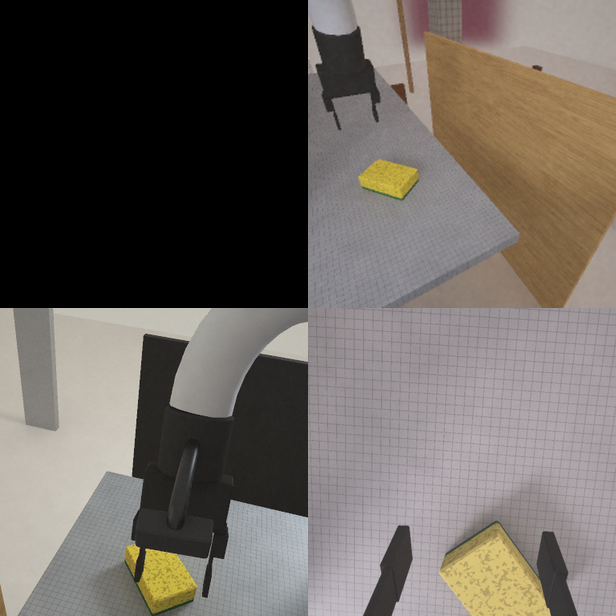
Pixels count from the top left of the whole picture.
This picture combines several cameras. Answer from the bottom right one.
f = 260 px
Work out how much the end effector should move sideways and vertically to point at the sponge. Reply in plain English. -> Go 15 mm to the right and 96 mm down.
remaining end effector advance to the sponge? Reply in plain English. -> 61 mm ahead.
